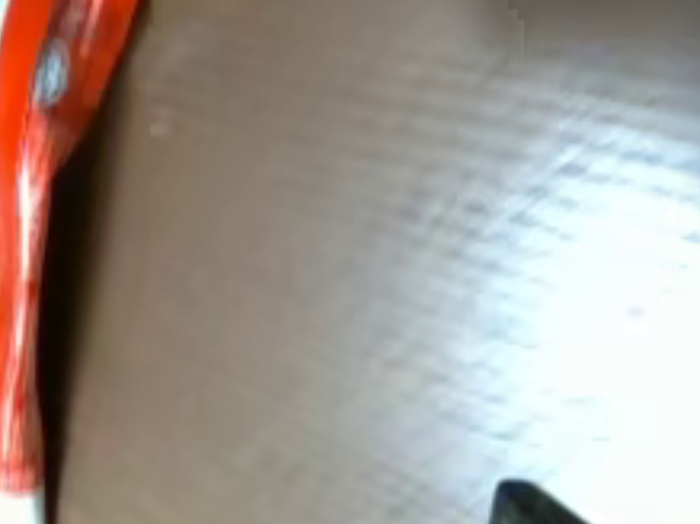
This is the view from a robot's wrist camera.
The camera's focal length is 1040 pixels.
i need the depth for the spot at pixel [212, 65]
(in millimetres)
Somewhere near 150 mm.
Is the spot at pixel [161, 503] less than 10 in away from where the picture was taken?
Yes
